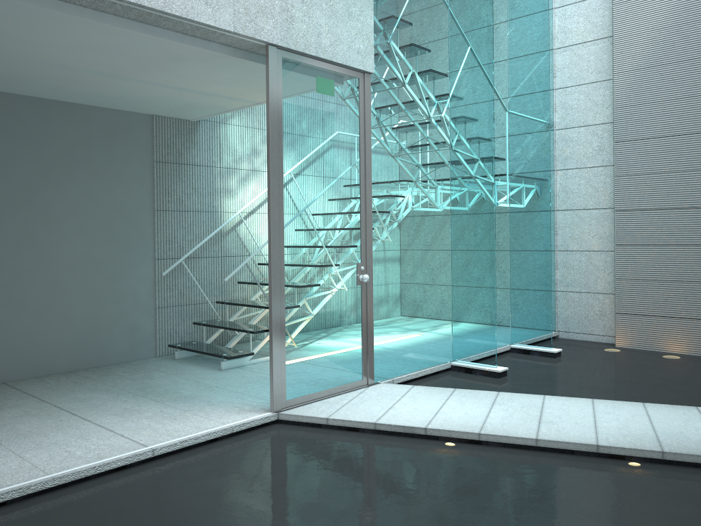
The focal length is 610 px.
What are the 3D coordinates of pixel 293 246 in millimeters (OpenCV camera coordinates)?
(-329, 28, 3496)

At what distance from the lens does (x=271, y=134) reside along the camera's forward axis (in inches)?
132

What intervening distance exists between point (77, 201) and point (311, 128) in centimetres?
208

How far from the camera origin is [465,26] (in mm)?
4580

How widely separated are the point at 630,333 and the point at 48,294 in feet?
15.8

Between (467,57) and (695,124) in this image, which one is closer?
(467,57)

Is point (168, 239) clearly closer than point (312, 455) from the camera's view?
No

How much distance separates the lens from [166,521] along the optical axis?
2.22m

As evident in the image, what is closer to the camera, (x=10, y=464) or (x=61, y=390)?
(x=10, y=464)

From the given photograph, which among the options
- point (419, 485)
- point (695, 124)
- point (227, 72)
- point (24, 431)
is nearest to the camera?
point (419, 485)

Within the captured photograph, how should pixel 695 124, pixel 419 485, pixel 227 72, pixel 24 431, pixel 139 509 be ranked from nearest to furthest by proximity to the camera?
pixel 139 509, pixel 419 485, pixel 24 431, pixel 227 72, pixel 695 124

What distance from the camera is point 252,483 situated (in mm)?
2559

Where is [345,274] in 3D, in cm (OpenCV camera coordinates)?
(-3, 21, 382)

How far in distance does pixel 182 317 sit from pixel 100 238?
38.6 inches

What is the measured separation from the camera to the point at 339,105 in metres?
3.79

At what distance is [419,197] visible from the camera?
4398mm

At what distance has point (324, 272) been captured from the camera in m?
3.68

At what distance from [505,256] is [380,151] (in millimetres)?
1869

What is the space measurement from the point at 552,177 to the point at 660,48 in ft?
4.79

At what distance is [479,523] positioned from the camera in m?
2.18

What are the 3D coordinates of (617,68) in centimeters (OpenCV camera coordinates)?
(241, -157, 548)

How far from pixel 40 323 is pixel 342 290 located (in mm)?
2263

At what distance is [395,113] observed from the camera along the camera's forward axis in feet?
13.7
